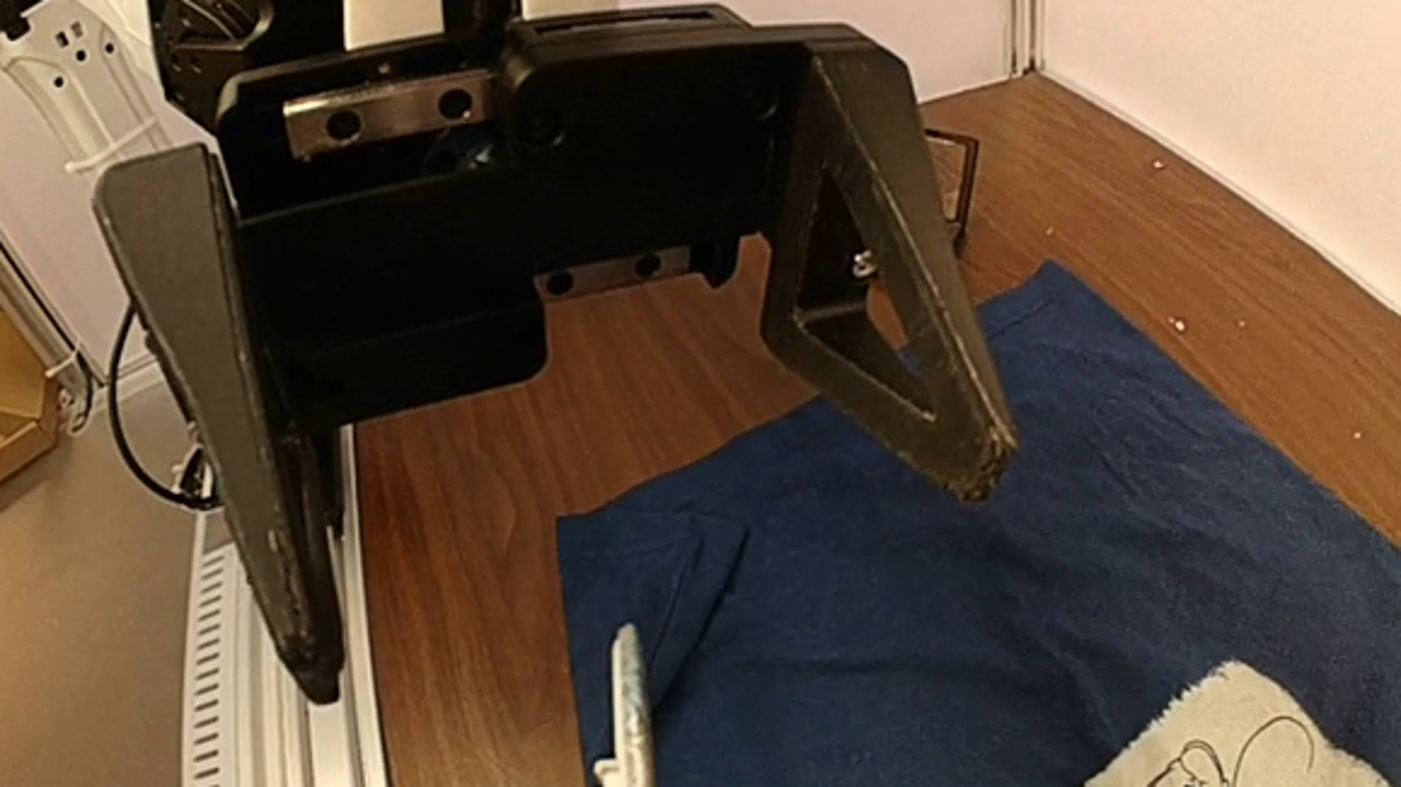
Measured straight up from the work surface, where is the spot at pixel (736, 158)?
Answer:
27 centimetres.
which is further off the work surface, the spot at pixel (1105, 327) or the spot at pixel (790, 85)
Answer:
The spot at pixel (790, 85).
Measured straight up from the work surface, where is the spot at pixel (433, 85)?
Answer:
30 centimetres.
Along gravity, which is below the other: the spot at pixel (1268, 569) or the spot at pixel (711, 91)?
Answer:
The spot at pixel (1268, 569).
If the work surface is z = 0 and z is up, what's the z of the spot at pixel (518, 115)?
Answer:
29 centimetres.
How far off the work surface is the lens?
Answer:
34 centimetres.
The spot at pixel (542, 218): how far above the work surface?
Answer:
27 centimetres.
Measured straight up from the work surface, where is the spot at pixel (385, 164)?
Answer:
29 centimetres.
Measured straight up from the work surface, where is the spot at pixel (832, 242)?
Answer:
25 centimetres.
